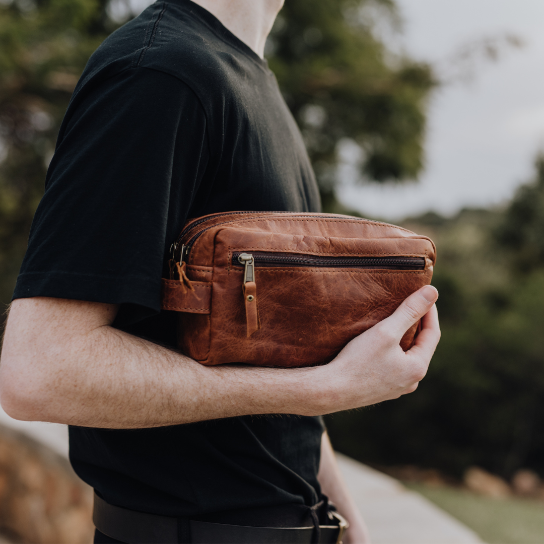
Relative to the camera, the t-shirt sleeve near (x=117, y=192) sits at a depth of 0.647 m.
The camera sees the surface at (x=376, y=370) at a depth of 0.734 m.
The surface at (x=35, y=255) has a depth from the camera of 0.648 m.
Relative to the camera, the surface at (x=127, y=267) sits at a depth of 0.649 m.
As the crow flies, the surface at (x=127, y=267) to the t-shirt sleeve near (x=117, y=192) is 0.067 m.
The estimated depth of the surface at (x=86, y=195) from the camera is 0.644 m.
